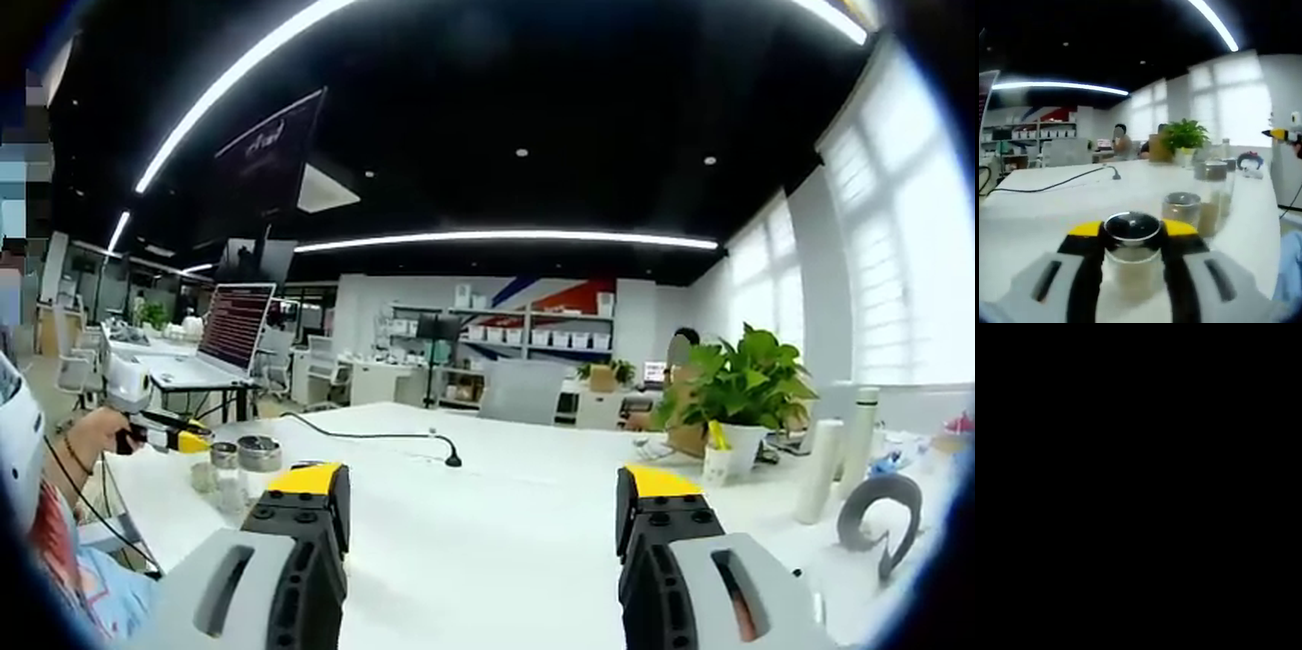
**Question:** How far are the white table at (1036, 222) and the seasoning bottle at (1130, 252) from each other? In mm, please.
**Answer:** I get 246 millimetres.

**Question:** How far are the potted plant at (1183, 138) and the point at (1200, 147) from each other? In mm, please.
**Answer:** I get 177 millimetres.

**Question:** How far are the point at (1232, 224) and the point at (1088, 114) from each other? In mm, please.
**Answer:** I get 5766 millimetres.

